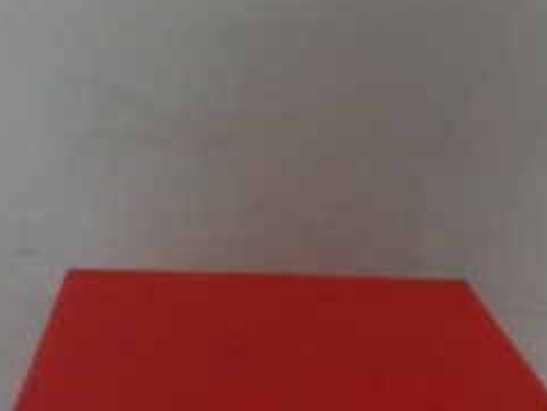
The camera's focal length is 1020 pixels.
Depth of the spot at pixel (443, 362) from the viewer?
Approx. 0.102 metres
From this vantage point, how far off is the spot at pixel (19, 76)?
Approx. 0.138 metres
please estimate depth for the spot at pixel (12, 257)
Approx. 0.143 metres
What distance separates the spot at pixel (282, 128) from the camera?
Approx. 0.143 metres
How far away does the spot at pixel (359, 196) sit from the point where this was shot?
Approx. 0.146 metres
